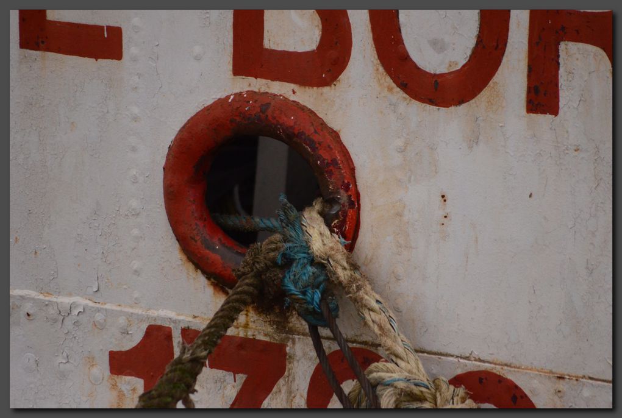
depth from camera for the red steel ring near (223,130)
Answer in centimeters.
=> Close to 198.9 centimeters.
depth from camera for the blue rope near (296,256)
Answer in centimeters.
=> Close to 188.0 centimeters.
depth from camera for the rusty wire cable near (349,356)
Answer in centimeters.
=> Close to 183.2 centimeters.
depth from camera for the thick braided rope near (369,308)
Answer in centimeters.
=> Close to 183.1 centimeters.
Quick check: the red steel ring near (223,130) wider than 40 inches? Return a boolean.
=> false
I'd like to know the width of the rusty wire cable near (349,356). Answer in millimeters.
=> Somewhere near 19 millimeters.
